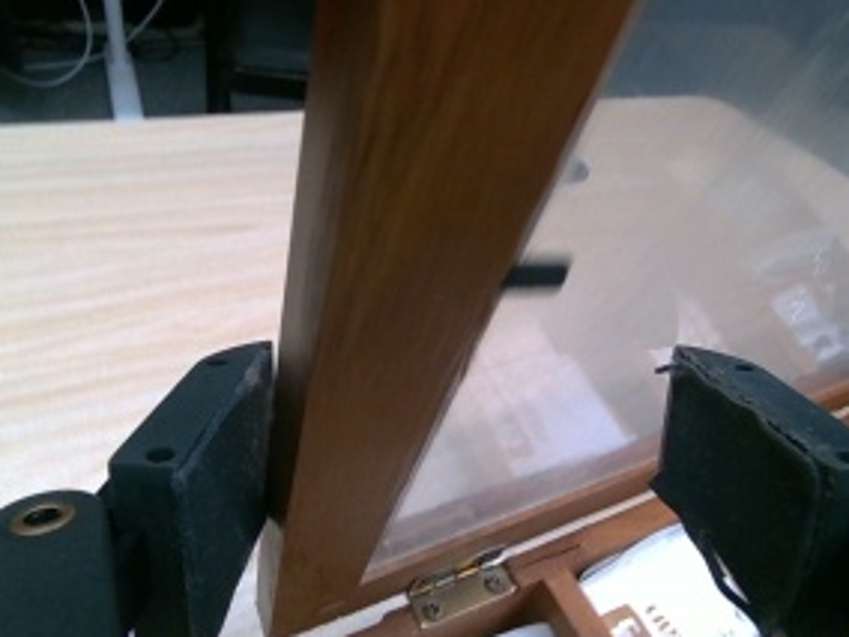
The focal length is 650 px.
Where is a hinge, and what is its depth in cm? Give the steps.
Location: (446, 593)
Edges: (414, 607), (503, 571)
Apparent span = √((503 - 414)² + (607 - 571)²) = 96 px
True span ≈ 2.2 cm
Distance = focal length × true span / apparent span = 650 × 2.2 / 96 = 14.9 cm
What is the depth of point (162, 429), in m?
0.073
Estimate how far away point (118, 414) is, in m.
0.221
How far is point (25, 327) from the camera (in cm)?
24.1
